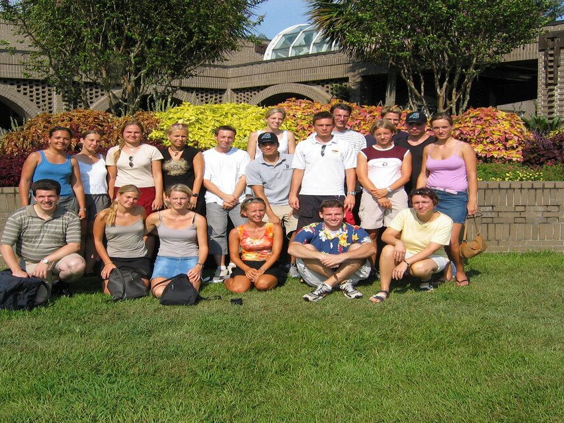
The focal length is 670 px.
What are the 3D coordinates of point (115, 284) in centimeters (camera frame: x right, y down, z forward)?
(-139, 61, 555)

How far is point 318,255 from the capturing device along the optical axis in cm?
576

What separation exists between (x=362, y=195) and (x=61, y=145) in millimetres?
2828

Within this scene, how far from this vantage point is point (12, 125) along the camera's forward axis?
405 inches

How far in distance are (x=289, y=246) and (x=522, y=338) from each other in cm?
232

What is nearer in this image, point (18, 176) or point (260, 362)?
point (260, 362)

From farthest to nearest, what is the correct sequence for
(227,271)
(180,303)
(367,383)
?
(227,271) → (180,303) → (367,383)

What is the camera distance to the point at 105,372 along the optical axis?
3.81m

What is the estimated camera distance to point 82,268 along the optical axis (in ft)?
18.4

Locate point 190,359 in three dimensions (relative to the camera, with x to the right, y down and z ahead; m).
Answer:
(-0.56, 0.90, 4.04)

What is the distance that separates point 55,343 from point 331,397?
6.23ft

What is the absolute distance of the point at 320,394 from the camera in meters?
3.58

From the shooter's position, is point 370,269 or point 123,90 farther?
point 123,90

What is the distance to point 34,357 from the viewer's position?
4.02 meters

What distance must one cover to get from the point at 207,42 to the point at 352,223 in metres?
7.21

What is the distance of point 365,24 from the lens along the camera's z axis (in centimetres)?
1681

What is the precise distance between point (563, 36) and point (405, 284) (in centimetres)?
1279

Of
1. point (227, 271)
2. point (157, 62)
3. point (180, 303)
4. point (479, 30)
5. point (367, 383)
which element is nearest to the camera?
point (367, 383)

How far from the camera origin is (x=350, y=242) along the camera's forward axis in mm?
5912

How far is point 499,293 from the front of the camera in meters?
5.76

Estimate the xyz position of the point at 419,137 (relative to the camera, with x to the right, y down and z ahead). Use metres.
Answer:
(1.32, -0.71, 6.50)

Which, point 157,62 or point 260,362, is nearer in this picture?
point 260,362

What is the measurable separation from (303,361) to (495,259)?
163 inches
